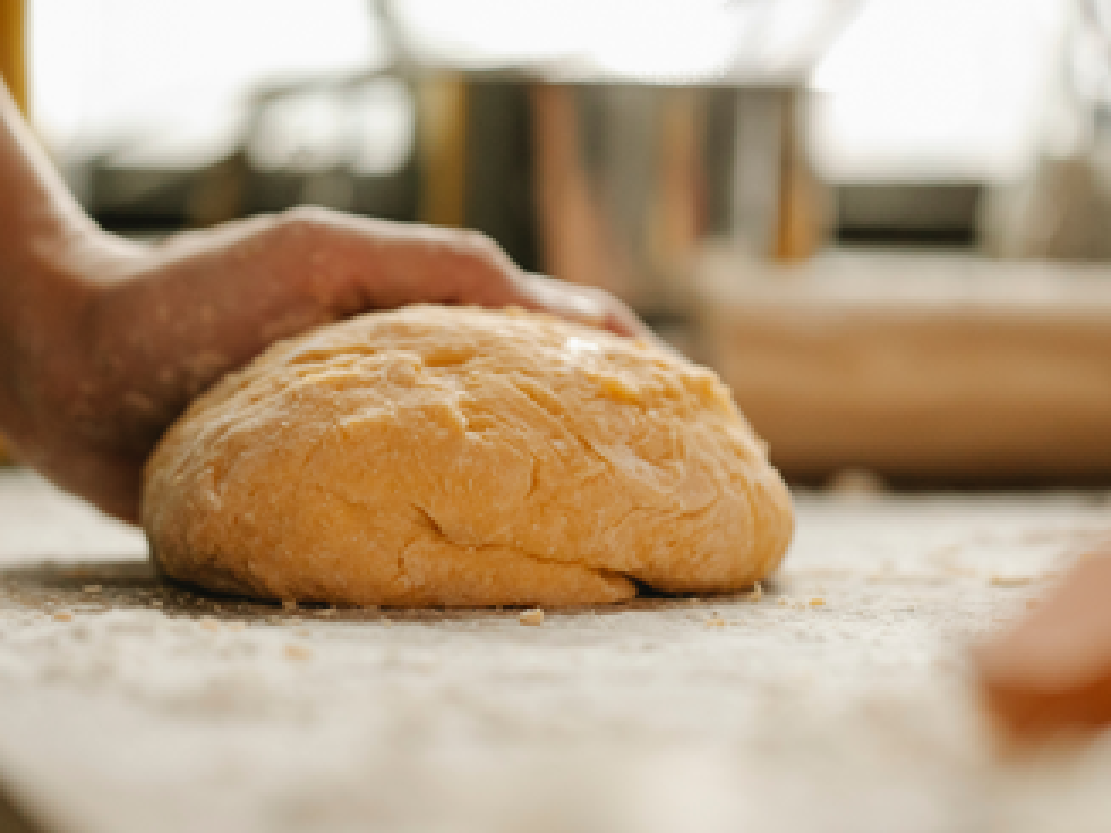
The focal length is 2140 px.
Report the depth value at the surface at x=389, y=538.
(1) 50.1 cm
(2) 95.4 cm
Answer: 1
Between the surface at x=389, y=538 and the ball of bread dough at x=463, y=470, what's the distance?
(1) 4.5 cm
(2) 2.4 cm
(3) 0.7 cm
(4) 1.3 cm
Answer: 2
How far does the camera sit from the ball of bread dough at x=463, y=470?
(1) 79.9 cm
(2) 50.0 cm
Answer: 2
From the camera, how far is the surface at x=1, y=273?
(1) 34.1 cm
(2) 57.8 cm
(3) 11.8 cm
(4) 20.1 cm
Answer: 2
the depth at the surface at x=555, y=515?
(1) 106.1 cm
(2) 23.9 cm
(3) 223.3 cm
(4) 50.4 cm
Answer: 4
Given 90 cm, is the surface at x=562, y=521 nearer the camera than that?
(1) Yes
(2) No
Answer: 1
